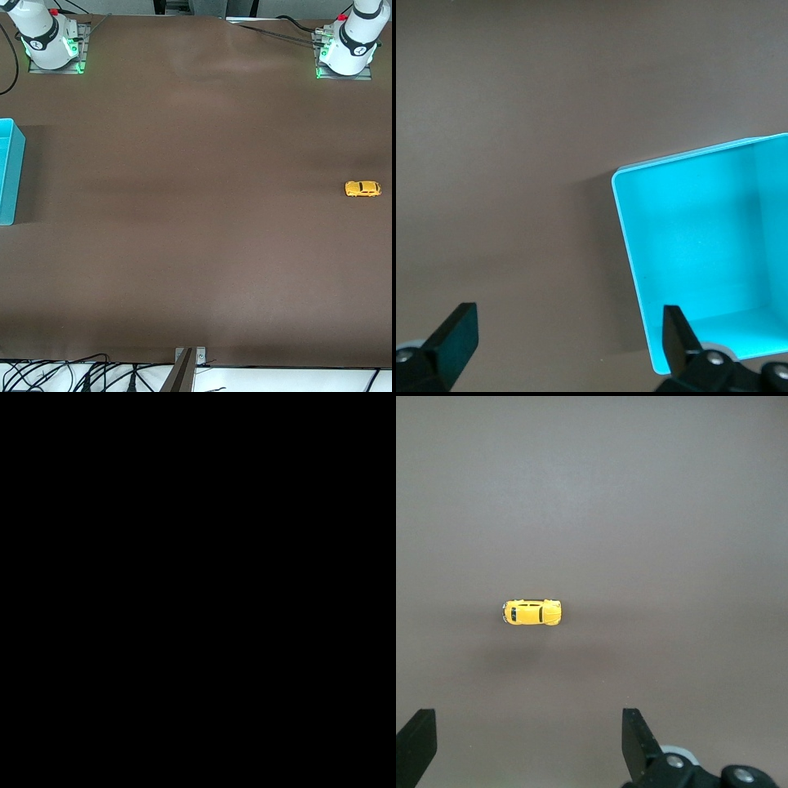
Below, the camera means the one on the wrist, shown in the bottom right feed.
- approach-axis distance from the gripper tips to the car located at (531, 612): 411 millimetres
